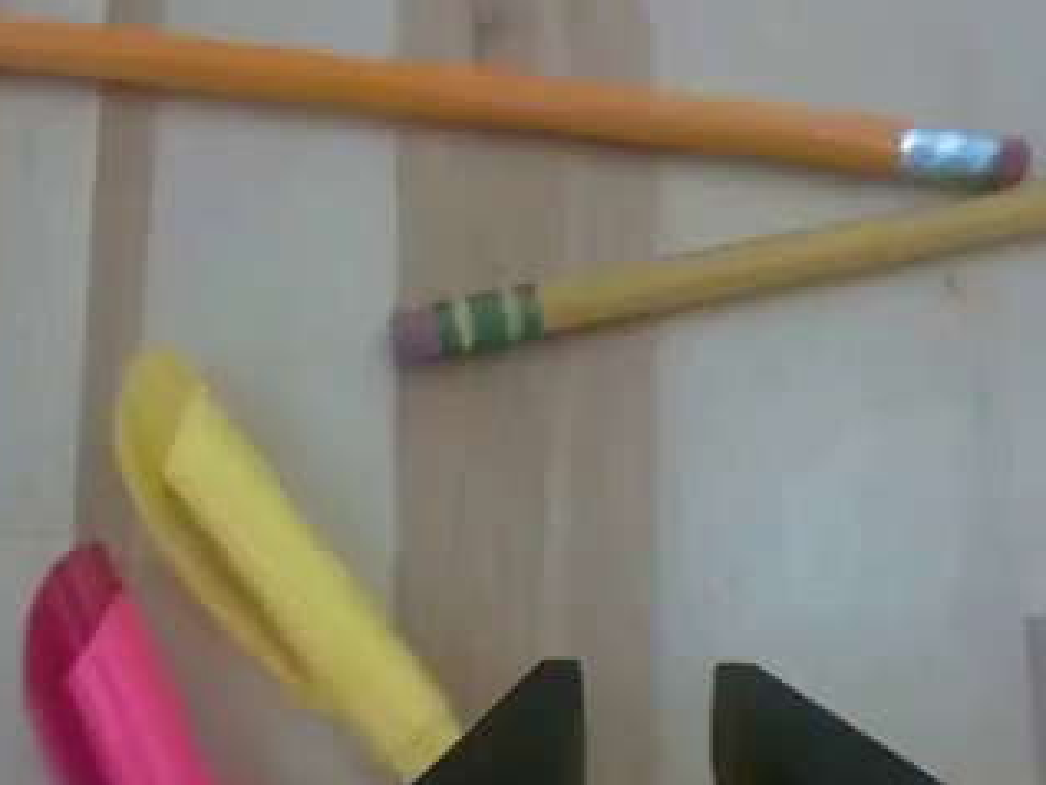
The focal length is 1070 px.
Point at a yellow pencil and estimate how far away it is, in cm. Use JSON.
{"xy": [938, 222], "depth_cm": 16.0}
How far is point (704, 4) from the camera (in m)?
0.168
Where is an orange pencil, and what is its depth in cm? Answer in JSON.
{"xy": [381, 84], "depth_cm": 15.7}
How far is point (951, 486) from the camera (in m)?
0.156
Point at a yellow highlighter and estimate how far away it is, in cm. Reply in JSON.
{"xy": [298, 618], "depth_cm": 13.9}
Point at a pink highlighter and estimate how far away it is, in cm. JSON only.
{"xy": [136, 747], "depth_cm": 13.3}
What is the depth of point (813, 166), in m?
0.163
